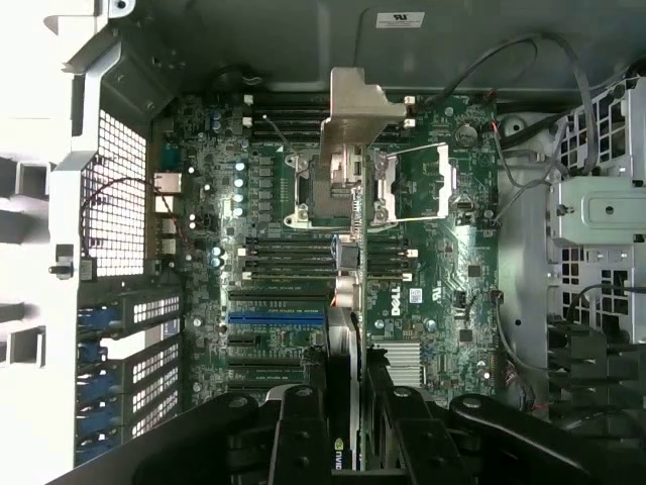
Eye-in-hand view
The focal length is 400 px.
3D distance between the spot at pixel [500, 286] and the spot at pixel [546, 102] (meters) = 0.181
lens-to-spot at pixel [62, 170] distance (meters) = 0.217
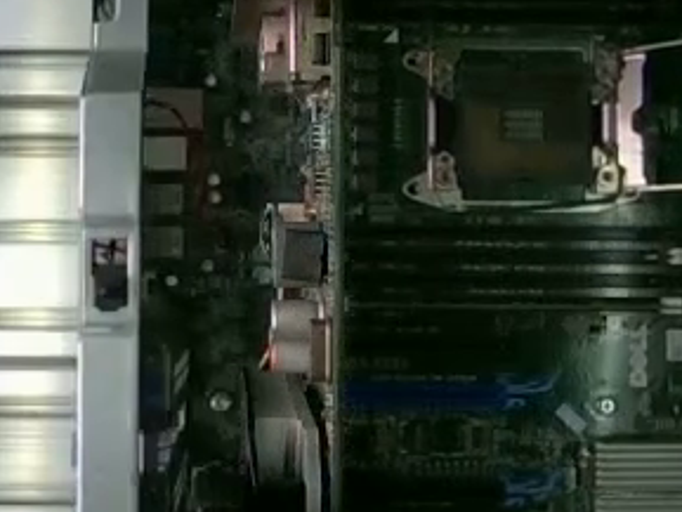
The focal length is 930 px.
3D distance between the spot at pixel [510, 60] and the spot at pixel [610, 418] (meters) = 0.161
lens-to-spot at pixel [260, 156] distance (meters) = 0.403
